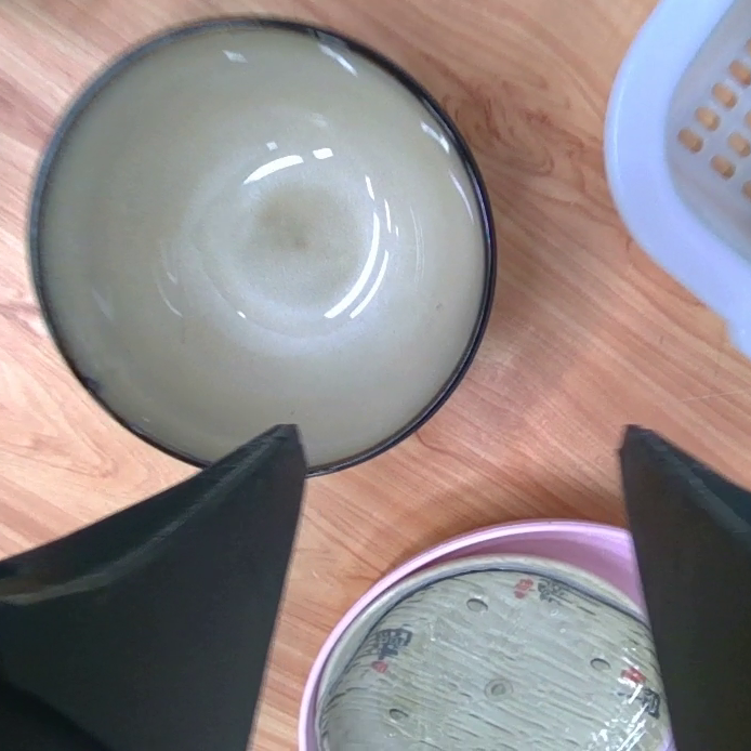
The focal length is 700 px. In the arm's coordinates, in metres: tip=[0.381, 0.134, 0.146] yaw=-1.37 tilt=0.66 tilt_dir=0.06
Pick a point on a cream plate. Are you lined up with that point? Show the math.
Cream plate: pixel (496, 670)
Where the gripper would land if it went straight down: (443, 377)
Offset right in the picture ≈ 0.025 m
Offset up in the picture ≈ -0.151 m
Picture right, in the arm's axes = (cos(yaw), sin(yaw)) = (cos(-1.37), sin(-1.37)) = (0.199, -0.980)
Picture up, in the arm's axes = (-sin(yaw), cos(yaw)) = (0.980, 0.199)
Move = offset right × picture right + offset up × picture up = 0.025 × (0.199, -0.980) + (-0.151) × (0.980, 0.199) = (-0.143, -0.055) m
New position = tip + move = (0.381, 0.134) + (-0.143, -0.055) = (0.238, 0.079) m
Length of the move = √((-0.143)² + (-0.055)²) = 0.153 m
Lined up (within 0.02 m)? 0.153 ≥ 0.02, so no
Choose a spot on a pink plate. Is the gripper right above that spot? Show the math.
Pink plate: pixel (432, 565)
Where the gripper would land if it went straight down: (443, 377)
Offset right in the picture ≈ -0.002 m
Offset up in the picture ≈ -0.090 m
Picture right, in the arm's axes = (cos(yaw), sin(yaw)) = (cos(-1.37), sin(-1.37)) = (0.199, -0.980)
Picture up, in the arm's axes = (-sin(yaw), cos(yaw)) = (0.980, 0.199)
Move = offset right × picture right + offset up × picture up = -0.002 × (0.199, -0.980) + (-0.090) × (0.980, 0.199) = (-0.089, -0.016) m
New position = tip + move = (0.381, 0.134) + (-0.089, -0.016) = (0.292, 0.118) m
Length of the move = √((-0.089)² + (-0.016)²) = 0.090 m
Lined up (within 0.02 m)? 0.090 ≥ 0.02, so no
